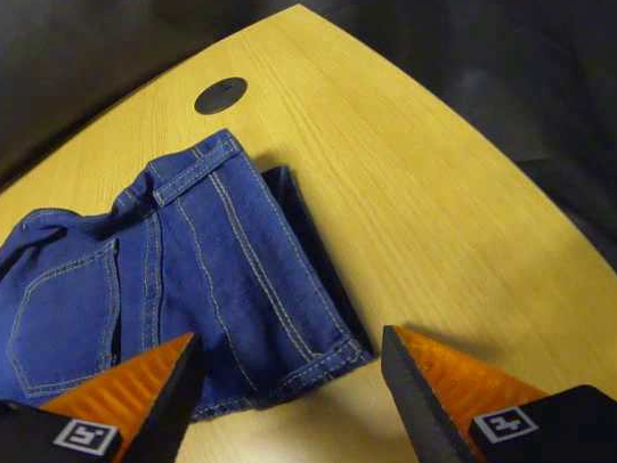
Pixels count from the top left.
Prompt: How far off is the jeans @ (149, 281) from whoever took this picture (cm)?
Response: 22.4 cm.

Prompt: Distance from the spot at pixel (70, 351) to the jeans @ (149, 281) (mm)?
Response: 89 mm.

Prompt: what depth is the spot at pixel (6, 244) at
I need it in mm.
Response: 242 mm.

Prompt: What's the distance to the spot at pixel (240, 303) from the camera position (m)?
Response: 0.190 m.

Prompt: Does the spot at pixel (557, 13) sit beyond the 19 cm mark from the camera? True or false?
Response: True.

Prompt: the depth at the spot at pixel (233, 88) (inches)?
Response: 13.4 in.

